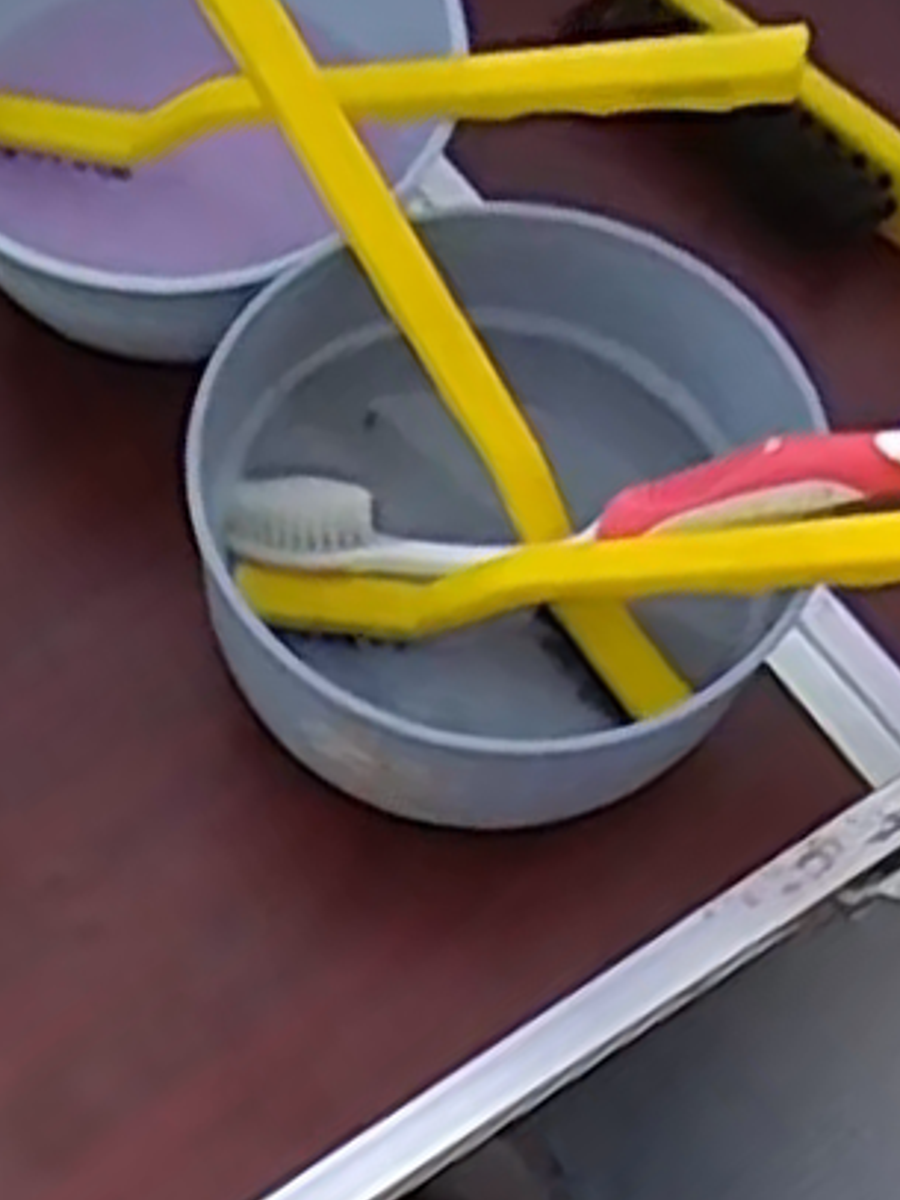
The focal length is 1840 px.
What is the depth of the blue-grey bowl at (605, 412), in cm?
34.4
